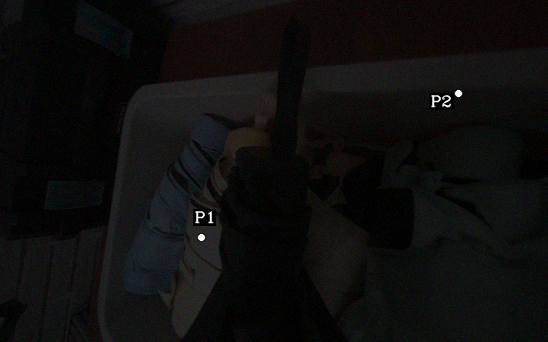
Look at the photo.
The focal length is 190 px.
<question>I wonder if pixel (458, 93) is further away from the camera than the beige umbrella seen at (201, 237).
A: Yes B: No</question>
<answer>B</answer>
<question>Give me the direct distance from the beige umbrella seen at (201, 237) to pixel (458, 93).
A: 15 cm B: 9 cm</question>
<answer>A</answer>
